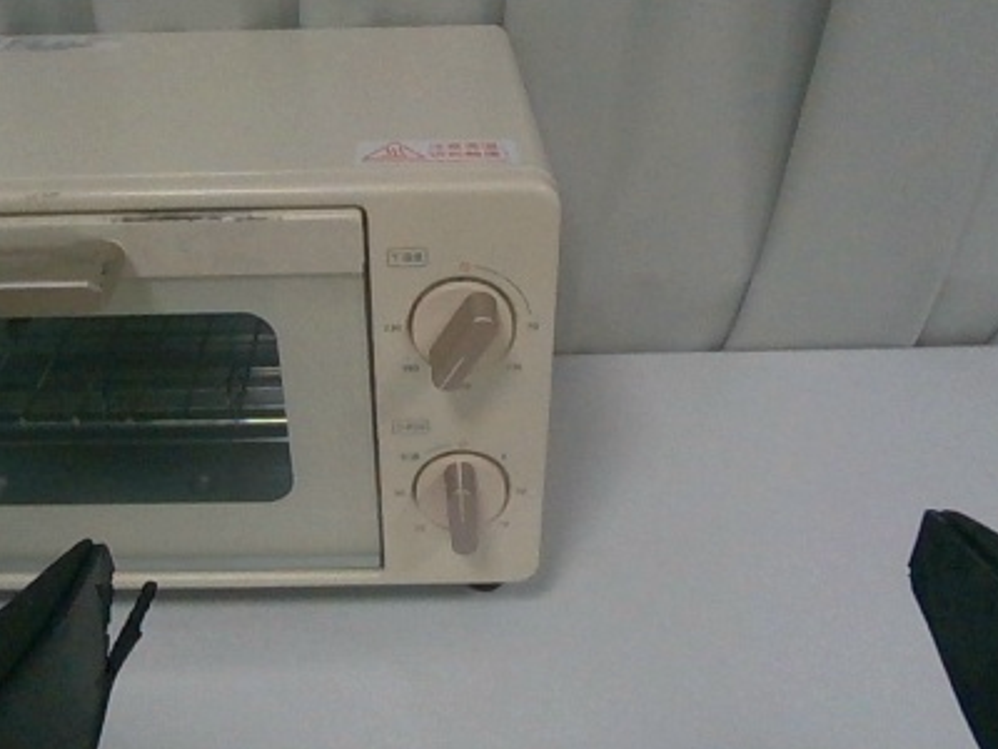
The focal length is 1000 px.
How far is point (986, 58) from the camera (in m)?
0.47
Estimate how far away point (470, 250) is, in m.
0.33
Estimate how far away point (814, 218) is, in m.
0.53
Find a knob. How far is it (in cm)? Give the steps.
Pixel: (460, 335)
Edge pixels: (420, 350), (509, 305)
Size in pixels = √((509 − 420)² + (350 − 305)²) = 100 px
Real size ≈ 3.5 cm
Depth = focal length × real size / size in pixels = 1000 × 3.5 / 100 = 35.0 cm
